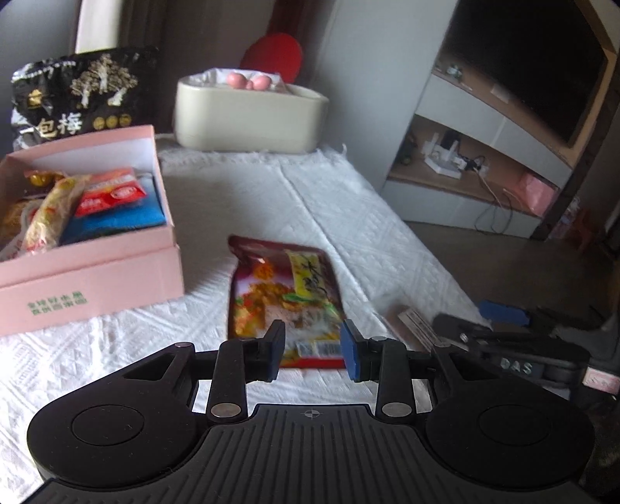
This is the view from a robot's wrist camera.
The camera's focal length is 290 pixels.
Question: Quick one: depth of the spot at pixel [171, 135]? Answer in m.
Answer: 0.401 meters

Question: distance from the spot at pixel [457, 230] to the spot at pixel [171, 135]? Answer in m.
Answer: 1.618 meters

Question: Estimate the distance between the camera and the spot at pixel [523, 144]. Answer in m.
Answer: 1.247 meters

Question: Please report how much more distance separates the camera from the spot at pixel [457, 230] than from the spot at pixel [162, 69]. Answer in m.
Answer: 1.001 meters

